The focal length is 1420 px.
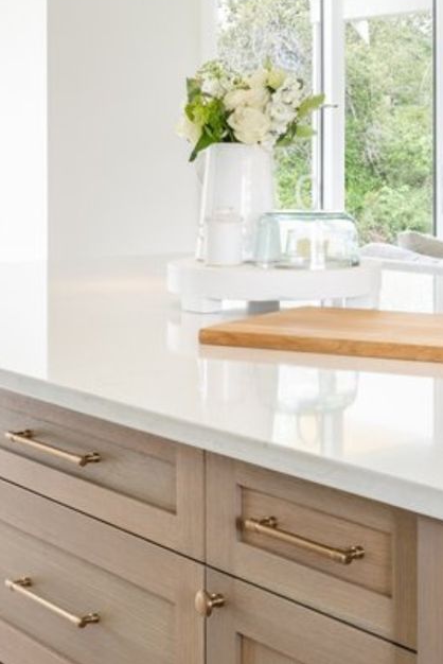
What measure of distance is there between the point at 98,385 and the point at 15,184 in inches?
190

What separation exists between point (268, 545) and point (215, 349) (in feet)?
2.17

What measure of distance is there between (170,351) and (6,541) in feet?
1.21

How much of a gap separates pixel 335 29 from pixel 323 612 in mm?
6068

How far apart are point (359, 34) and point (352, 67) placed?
0.20 m

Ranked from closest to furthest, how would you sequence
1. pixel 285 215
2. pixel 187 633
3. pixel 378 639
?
pixel 378 639, pixel 187 633, pixel 285 215

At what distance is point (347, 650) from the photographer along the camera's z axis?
1.40 m

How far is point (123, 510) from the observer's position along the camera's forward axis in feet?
5.78

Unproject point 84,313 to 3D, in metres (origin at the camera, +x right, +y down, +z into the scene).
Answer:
(-0.25, -0.03, 2.63)

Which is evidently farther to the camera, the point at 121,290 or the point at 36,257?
the point at 36,257

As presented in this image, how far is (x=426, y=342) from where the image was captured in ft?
6.56

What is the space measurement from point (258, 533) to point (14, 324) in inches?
41.6

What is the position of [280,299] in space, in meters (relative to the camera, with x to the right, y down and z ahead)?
(0.11, -0.06, 2.58)

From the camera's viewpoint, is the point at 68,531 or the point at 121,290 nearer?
the point at 68,531

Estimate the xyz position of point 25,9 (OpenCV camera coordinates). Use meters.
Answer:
(-0.86, -1.42, 6.35)

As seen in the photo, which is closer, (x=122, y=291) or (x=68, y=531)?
(x=68, y=531)

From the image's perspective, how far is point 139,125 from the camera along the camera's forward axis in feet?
21.3

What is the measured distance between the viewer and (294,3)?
23.4ft

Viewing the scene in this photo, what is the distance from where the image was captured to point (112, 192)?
6.45 meters

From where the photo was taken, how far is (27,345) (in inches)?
86.6

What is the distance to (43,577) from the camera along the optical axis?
199 centimetres

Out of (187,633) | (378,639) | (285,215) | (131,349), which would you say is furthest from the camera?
(285,215)

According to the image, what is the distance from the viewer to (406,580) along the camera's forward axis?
4.34 feet
